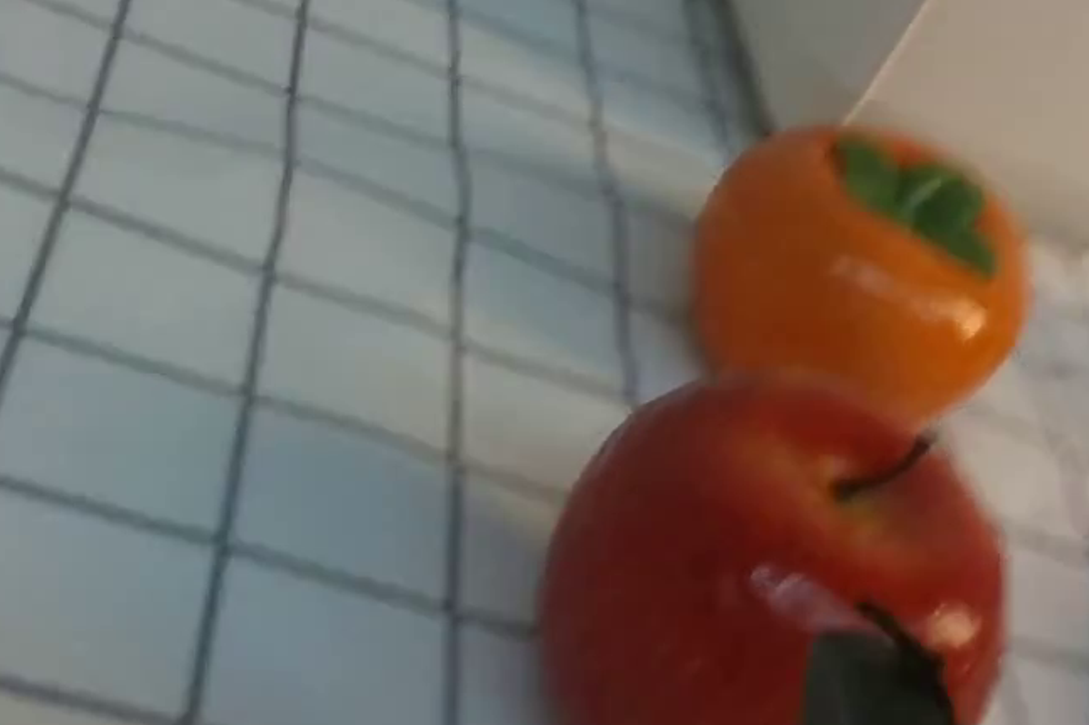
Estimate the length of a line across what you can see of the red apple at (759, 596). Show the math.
True size ≈ 8.1 cm
Edge pixels: (554, 717), (959, 479)
Apparent size = √((959 - 554)² + (717 - 479)²) = 470 px
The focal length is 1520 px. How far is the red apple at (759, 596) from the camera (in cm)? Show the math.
Depth = focal length × true size / apparent size = 1520 × 8.1 / 470 = 26.2 cm
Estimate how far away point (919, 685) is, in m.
0.104
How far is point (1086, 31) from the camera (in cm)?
42.7
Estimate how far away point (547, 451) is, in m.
0.337
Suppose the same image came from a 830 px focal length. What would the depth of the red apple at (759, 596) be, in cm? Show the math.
Depth = focal length × true size / apparent size = 830 × 8.1 / 470 = 14.3 cm
